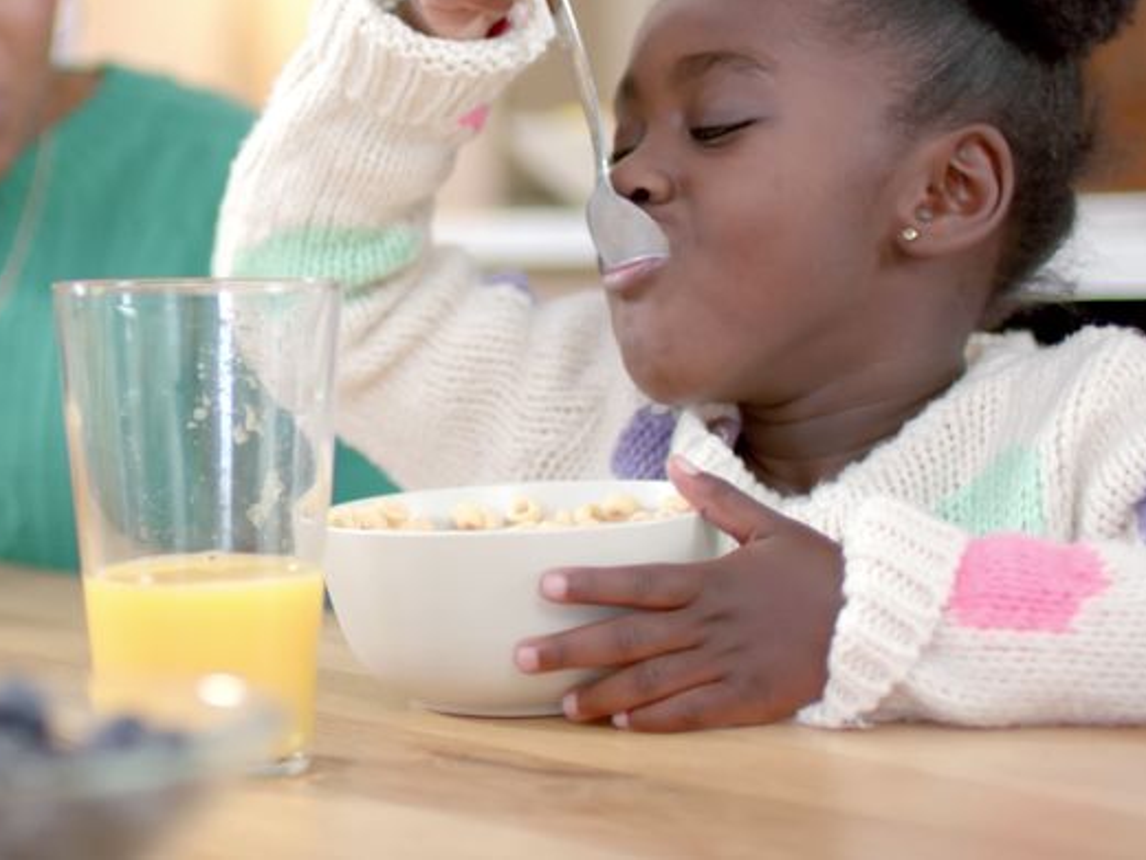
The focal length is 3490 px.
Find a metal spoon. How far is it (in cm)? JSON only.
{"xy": [603, 201], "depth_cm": 138.5}
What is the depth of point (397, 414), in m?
1.563
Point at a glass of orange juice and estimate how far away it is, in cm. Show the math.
Location: (201, 480)
Endpoints: (188, 282), (278, 770)
Size in pixels = sqrt((278 - 188)^2 + (770 - 282)^2) = 496 px
Real size: about 16.3 cm
Distance from the camera = focal length * real size / size in pixels = 3490 * 16.3 / 496 = 114.7 cm
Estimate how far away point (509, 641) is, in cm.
119.6
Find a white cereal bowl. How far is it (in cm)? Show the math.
Location: (487, 590)
Endpoints: (344, 632), (720, 533)
Size in pixels = sqrt((720 - 344)^2 + (632 - 533)^2) = 389 px
Real size: about 13.4 cm
Distance from the camera = focal length * real size / size in pixels = 3490 * 13.4 / 389 = 120.2 cm
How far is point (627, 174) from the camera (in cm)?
141.1
